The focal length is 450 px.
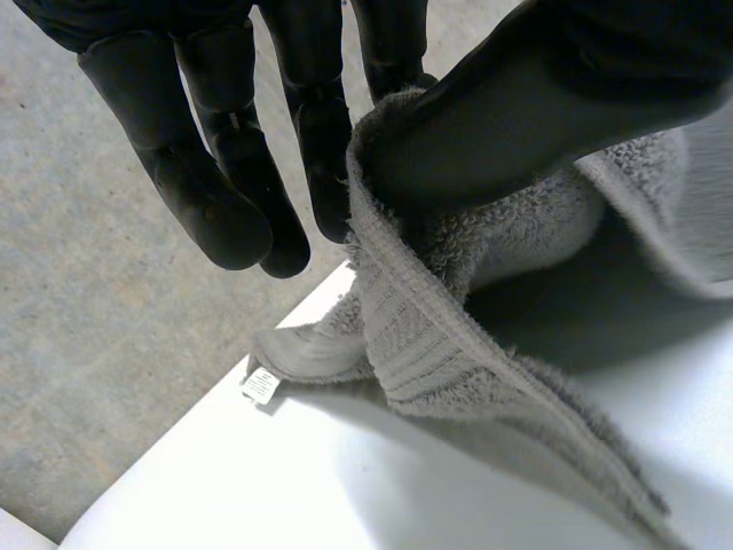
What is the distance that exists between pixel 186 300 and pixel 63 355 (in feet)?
0.480

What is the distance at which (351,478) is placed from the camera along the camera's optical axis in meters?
0.233

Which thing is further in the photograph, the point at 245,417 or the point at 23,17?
the point at 23,17

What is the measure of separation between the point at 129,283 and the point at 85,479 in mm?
239

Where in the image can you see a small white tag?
(259,387)

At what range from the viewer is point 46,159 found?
0.494m

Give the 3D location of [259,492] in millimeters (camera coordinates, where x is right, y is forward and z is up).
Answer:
(-69, 285, -136)

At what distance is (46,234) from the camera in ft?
1.639

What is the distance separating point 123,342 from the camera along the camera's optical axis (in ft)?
1.757

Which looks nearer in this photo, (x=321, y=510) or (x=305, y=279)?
(x=321, y=510)

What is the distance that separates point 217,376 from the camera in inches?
22.60

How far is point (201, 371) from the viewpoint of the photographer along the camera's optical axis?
1.865 ft

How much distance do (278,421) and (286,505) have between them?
10.1 cm

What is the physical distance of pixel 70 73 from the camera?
0.497 meters

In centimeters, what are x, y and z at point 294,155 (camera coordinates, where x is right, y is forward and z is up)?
(-9.6, 59.2, 16.3)

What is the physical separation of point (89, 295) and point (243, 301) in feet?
0.572

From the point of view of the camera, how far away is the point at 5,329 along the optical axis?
49.3 centimetres

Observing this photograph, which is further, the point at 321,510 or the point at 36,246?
the point at 36,246
